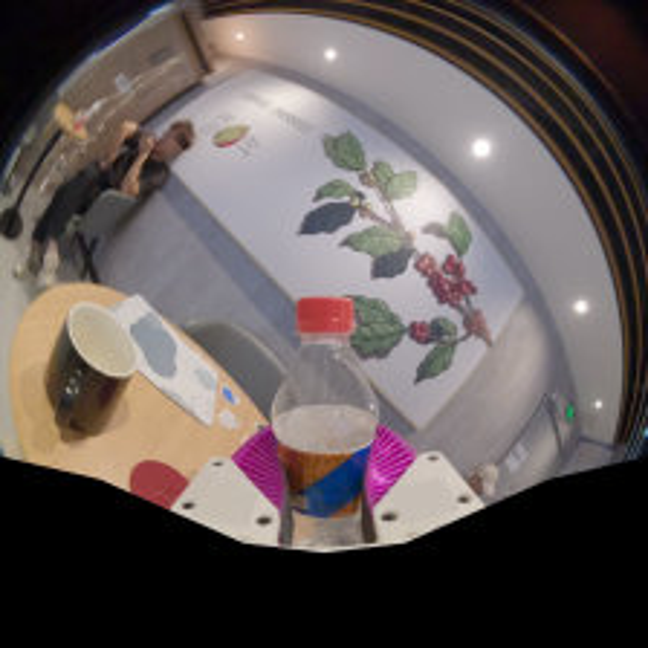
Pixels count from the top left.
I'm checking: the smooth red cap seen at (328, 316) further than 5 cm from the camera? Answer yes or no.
Yes
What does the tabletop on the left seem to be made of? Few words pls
light wood or wood laminate
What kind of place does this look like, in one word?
cafe
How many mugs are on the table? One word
one
